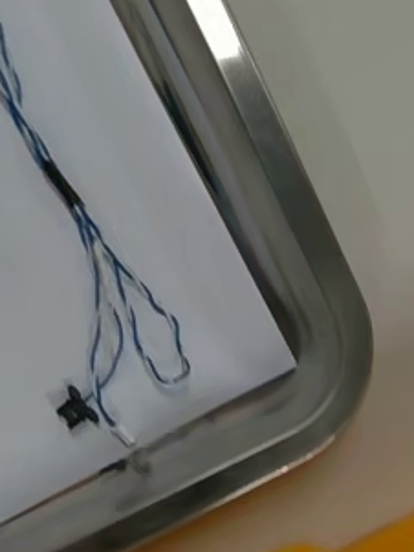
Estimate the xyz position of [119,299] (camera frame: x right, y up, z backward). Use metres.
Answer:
(-0.030, -0.009, -0.249)

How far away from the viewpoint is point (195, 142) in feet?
0.841

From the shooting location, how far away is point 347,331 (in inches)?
9.13

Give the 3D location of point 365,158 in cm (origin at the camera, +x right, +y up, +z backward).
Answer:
(5.7, 4.1, -26.8)

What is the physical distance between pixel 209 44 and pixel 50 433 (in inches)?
5.32

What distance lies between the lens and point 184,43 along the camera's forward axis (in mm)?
244

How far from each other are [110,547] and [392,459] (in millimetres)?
110

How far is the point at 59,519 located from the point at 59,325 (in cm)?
6.5

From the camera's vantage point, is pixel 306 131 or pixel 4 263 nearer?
pixel 4 263

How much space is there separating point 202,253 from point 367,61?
0.091 m

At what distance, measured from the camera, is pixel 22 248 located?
0.808 ft

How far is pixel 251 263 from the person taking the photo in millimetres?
255

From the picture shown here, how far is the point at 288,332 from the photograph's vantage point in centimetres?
25.2

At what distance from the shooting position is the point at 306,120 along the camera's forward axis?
0.874 ft

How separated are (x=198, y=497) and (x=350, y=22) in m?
0.174

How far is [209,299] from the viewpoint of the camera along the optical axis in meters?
0.253

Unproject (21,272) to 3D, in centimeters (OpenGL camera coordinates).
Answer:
(-6.3, 0.1, -24.5)

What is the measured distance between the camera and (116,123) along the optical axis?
9.97 inches

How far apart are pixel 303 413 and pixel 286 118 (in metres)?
0.105

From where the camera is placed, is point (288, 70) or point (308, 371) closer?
point (308, 371)
